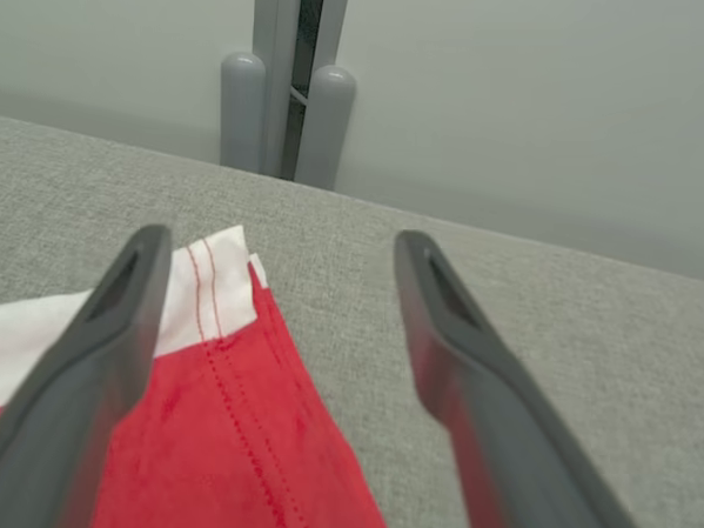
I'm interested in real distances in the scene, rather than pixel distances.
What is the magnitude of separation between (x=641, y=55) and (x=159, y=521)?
0.448m

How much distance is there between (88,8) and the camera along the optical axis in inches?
17.40

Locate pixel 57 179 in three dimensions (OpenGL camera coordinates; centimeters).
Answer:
(-11.3, 3.2, -20.9)

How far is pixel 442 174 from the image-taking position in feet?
1.779

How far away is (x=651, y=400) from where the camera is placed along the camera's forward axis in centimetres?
19.2

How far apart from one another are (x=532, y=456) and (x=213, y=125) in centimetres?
49.7

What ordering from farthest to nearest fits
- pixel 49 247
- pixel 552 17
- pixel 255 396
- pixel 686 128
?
pixel 686 128 → pixel 552 17 → pixel 49 247 → pixel 255 396

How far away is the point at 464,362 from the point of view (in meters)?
0.082

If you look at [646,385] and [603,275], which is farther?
[603,275]

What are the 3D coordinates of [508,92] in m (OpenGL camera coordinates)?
(0.125, 0.139, -0.469)

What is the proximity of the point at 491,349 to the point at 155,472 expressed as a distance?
0.099 m

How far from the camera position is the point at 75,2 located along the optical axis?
0.439 m

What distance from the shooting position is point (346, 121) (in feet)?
1.634

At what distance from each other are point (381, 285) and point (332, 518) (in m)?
0.082

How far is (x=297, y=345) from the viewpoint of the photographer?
0.582 ft

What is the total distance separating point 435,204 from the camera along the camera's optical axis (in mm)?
568

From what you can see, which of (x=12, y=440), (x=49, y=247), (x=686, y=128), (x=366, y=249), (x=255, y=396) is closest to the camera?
(x=12, y=440)

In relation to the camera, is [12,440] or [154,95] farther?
[154,95]

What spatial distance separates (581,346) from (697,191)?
395mm

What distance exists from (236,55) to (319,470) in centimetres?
39.1

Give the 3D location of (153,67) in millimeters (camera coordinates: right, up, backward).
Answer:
(-174, 173, -479)

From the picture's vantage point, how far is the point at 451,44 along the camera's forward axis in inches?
17.50

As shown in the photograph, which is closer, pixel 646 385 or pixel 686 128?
pixel 646 385
